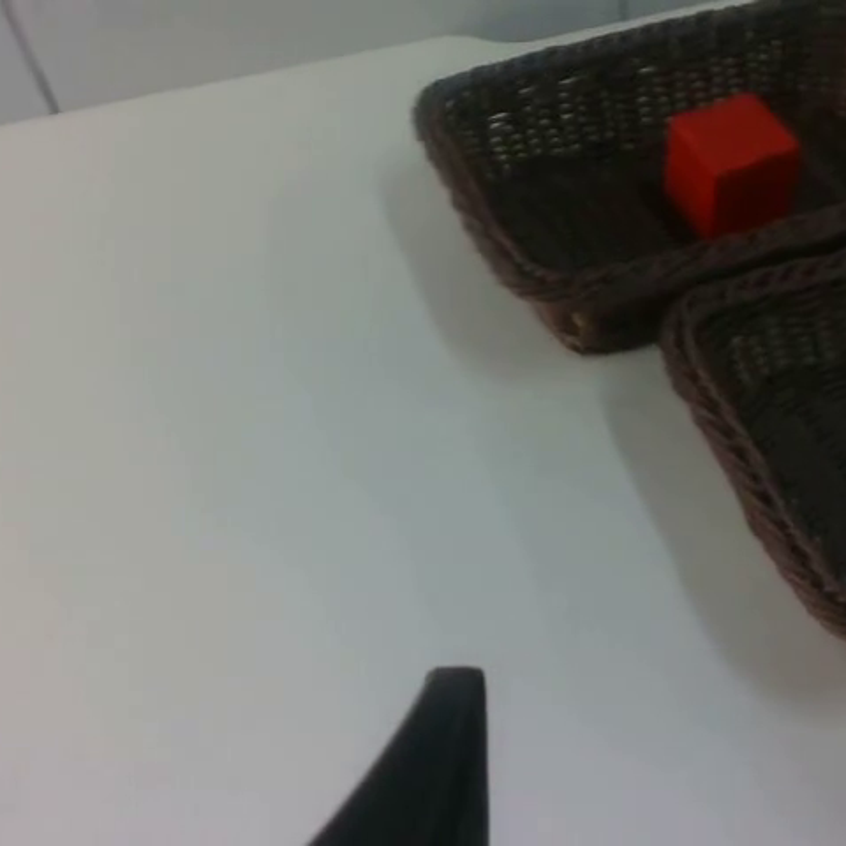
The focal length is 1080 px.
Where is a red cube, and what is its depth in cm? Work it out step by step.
Location: (732, 163)
Edge pixels: (665, 186), (798, 145)
Apparent span = sqrt((798 - 665)^2 + (186 - 145)^2) = 139 px
Real span: about 7.3 cm
Distance from the camera = focal length * real span / apparent span = 1080 * 7.3 / 139 = 56.7 cm
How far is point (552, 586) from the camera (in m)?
0.462
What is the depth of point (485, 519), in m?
0.486
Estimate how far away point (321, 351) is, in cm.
55.8
